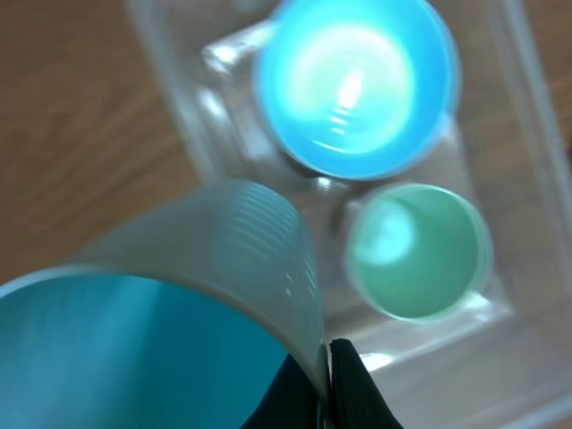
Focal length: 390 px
Is point (88,186) nearer the camera than point (147,344), or is it the reverse? Reply in plain English.
=> Point (147,344) is in front.
Which is nearer in depth, point (399,78) or point (441,124)? Reply in plain English.
=> That would be point (441,124).
Compare the depth of point (467,231) and point (204,44). Which is farther? Reply in plain English.
=> The more distant is point (204,44).
how far is it point (88,186) to point (399,78)
Measure in millimetres. Reply in plain English.
=> 247 millimeters or so.
distance point (125,106) and point (441,124)
Measure in millimetres. Reply in plain English.
=> Best guess: 229 millimeters.
From where this photo was taken, how far away is point (125,106) (millimetres)? Reply in plain English.
=> Roughly 303 millimeters from the viewpoint.
